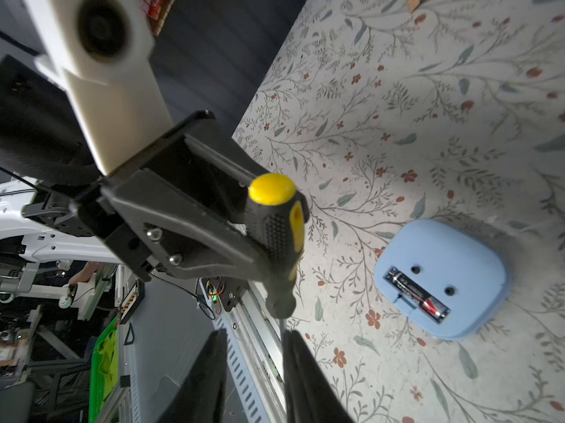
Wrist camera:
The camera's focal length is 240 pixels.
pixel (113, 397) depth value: 24.3 inches.
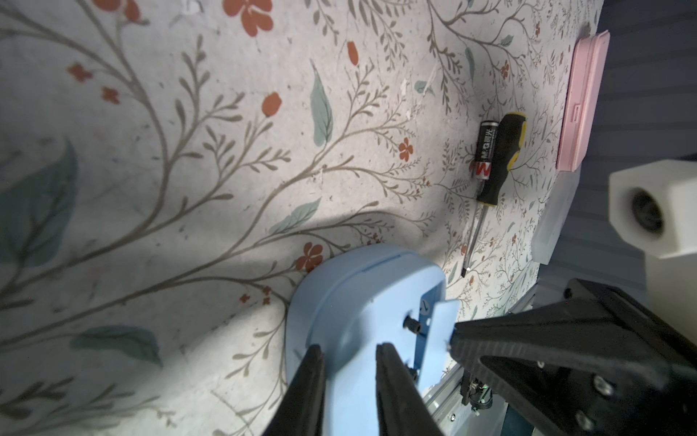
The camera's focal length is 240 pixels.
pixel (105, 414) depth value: 3.1 inches.
